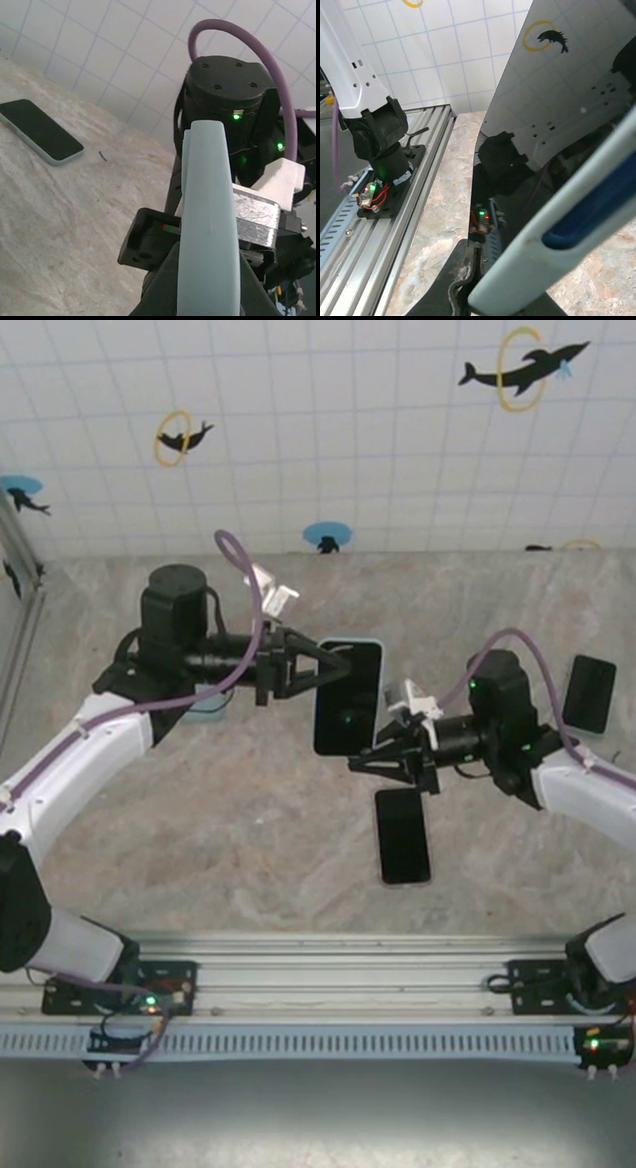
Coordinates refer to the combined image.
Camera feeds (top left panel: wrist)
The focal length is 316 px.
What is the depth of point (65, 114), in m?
0.605
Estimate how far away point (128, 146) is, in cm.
63.8
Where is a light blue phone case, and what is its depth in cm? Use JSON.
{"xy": [205, 220], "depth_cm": 6.8}
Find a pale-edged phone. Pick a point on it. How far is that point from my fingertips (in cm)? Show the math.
Where the fingertips would meet: at (204, 258), depth ≈ 9.6 cm
Pale-edged phone: at (38, 131), depth ≈ 51.9 cm
Ahead = object depth - fingertip depth = 51.9 - 9.6 = 42.3 cm
Right of the fingertips ≈ -27.0 cm
Down from the fingertips ≈ -6.3 cm
Distance = √(ahead² + right² + down²) = √(42.3² + (-27.0)² + (-6.3)²) = 50.6 cm
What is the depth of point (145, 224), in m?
0.198
